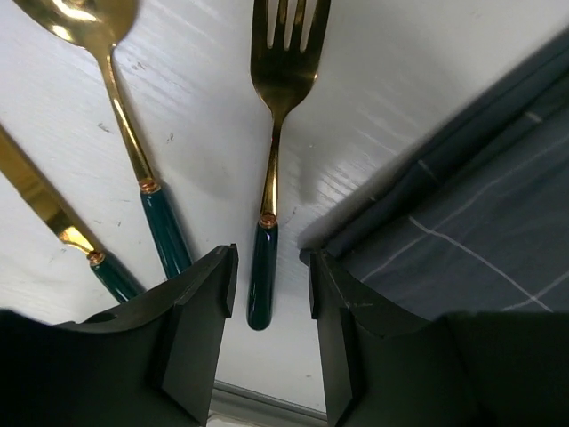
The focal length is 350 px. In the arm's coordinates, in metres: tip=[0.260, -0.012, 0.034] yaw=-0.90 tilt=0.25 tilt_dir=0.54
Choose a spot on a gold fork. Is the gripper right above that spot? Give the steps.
Gold fork: pixel (272, 170)
Going straight down, the gripper lands at: (270, 233)
Offset right in the image ≈ 0.001 m
Offset up in the image ≈ 0.031 m
Image right, in the arm's axes = (cos(yaw), sin(yaw)) = (cos(-0.90), sin(-0.90)) = (0.622, -0.783)
Image up, in the arm's axes = (-sin(yaw), cos(yaw)) = (0.783, 0.622)
Move = offset right · image right + offset up · image up = 0.001 · (0.622, -0.783) + 0.031 · (0.783, 0.622) = (0.025, 0.018) m
Target = tip + move = (0.260, -0.012) + (0.025, 0.018) = (0.285, 0.006) m
Length of the move = √(0.025² + 0.018²) = 0.031 m
Lined up (within 0.02 m)? 0.031 ≥ 0.02, so no
